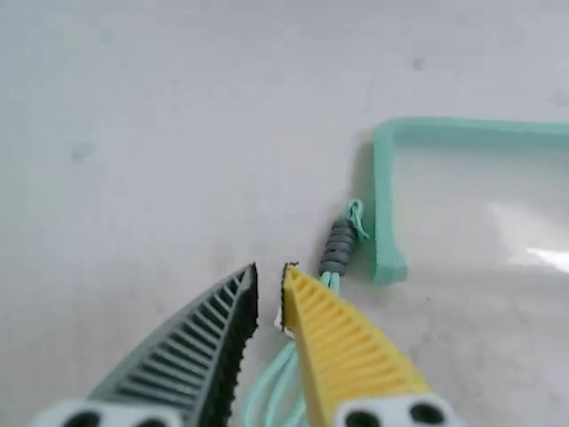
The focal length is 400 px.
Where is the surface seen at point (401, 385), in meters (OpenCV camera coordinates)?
(0.024, 0.036, 0.085)

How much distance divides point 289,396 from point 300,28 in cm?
29.7

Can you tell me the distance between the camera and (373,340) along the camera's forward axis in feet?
0.328

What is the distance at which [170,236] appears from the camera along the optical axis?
0.249 metres

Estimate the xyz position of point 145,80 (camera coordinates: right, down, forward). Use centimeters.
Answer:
(-11.0, -10.5, 31.7)

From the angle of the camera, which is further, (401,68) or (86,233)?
(401,68)

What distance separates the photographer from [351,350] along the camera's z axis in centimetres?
9.6

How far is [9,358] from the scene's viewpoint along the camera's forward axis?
0.683 feet

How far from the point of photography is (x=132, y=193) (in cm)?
26.4

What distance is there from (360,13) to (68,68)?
0.836 ft

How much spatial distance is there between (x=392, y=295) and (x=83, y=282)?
0.179 metres

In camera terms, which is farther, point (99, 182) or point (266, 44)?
point (266, 44)

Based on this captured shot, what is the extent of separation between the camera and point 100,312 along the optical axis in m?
0.223

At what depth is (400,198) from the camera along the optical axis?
270 mm

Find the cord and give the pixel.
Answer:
(340, 249)

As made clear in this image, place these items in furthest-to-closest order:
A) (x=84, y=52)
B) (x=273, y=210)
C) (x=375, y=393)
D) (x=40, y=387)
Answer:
(x=84, y=52) → (x=273, y=210) → (x=40, y=387) → (x=375, y=393)

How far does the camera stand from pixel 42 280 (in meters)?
0.231

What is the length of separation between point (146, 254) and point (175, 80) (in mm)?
151
